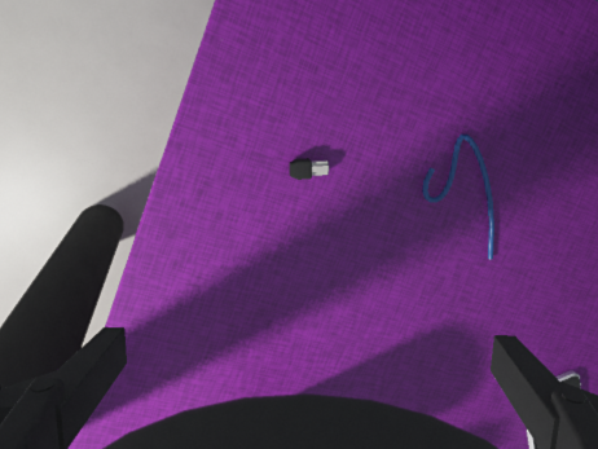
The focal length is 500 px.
I want to know the distance between the gripper fingertips and the spot at pixel x=423, y=383.
(A) 429 millimeters
(B) 933 millimeters
(C) 2030 millimeters
(D) 197 millimeters
A

The spot at pixel x=487, y=146 — left of the gripper or not?
(A) Yes
(B) No
B

How should the jaws travel relative to themselves to get to the plug at x=307, y=168 (millimetres)?
Left by 5 millimeters, up by 5 millimeters, forward by 288 millimeters

Lateral offset direction of the spot at pixel x=247, y=315 relative to the TCP: left or right?
(A) left
(B) right
A

If the gripper moves 500 millimeters in the direction it points, is it still short of the spot at pixel x=487, y=146, or not?
(A) Yes
(B) No
B

